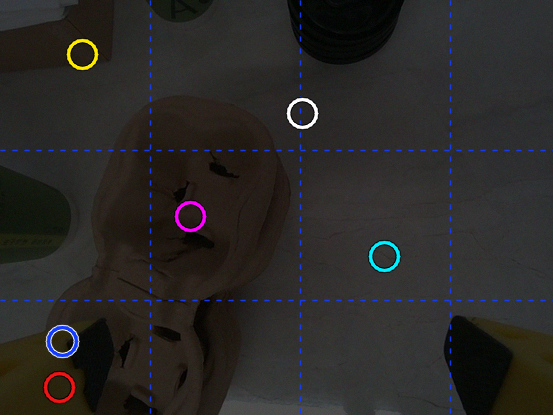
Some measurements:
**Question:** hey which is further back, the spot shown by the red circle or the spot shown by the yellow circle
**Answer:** the spot shown by the yellow circle

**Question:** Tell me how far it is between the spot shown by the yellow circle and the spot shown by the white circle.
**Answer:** 21.2 centimetres

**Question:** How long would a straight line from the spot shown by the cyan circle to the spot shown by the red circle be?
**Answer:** 24.4 centimetres

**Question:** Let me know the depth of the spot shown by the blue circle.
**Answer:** 7.7 centimetres

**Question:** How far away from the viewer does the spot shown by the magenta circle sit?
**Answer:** 22.2 centimetres

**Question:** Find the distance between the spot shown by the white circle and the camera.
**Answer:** 29.8 centimetres

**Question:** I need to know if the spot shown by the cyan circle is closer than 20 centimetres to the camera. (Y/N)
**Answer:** N

